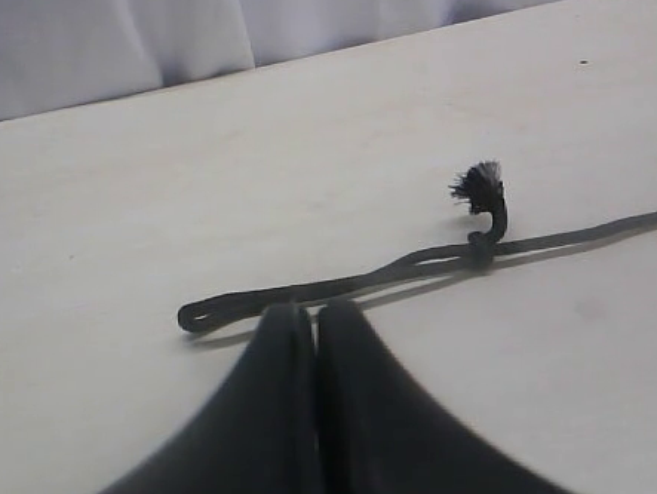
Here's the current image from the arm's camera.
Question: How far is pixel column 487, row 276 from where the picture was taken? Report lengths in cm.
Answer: 40.5cm

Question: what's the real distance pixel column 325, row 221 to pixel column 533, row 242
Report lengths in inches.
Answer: 5.0in

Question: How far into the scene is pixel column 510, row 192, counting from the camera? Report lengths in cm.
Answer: 46.4cm

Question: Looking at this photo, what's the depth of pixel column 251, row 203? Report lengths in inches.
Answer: 19.3in

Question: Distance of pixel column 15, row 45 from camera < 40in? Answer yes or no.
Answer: yes

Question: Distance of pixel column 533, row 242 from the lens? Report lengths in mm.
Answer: 419mm

